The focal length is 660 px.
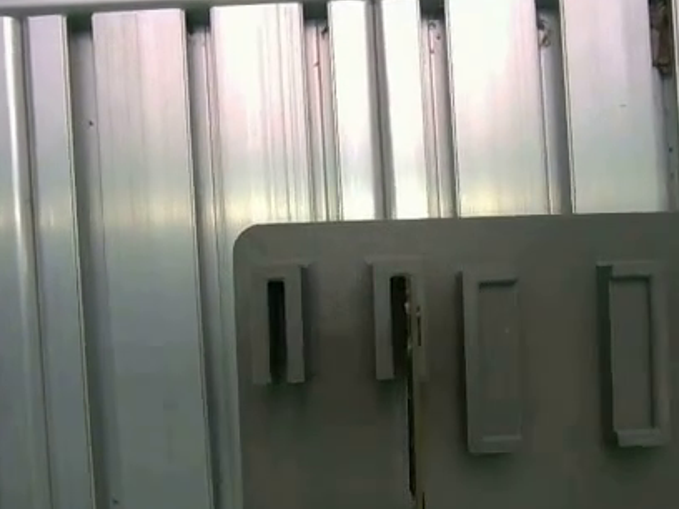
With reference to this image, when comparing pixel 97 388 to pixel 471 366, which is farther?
pixel 97 388

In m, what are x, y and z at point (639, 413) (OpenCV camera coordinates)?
(0.096, 0.051, 0.202)

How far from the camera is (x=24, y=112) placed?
0.232 meters

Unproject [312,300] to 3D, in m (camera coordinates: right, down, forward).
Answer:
(-0.009, 0.015, 0.215)

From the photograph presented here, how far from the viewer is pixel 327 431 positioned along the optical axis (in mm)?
213

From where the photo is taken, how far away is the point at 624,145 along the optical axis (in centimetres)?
22.5

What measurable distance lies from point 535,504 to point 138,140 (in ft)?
0.590

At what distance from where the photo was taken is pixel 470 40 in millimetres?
229

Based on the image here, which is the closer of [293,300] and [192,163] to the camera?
[293,300]

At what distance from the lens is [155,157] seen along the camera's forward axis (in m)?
0.229

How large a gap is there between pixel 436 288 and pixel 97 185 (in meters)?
0.119

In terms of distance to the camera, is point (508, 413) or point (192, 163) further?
point (192, 163)

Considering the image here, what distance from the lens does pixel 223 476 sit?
0.722 feet

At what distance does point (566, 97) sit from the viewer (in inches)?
8.90

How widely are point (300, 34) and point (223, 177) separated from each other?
0.055m

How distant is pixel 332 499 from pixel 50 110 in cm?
16.1

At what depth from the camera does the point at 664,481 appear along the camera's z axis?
0.208 metres
